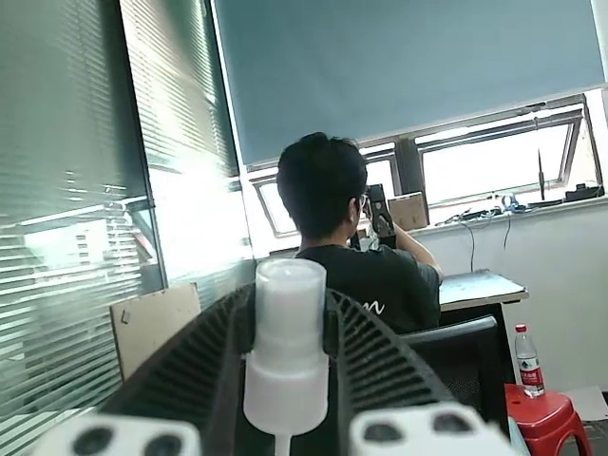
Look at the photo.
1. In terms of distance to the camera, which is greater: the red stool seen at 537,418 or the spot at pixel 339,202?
I'd go with the red stool seen at 537,418.
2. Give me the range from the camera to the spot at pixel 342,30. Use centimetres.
It's about 210.2 centimetres away.
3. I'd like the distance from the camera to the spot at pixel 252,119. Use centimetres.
Maybe 226.9 centimetres.
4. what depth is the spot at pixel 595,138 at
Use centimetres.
Maybe 201.2 centimetres.
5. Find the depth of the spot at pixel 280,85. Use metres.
The depth is 2.213 metres.
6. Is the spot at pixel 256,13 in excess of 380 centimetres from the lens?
nope
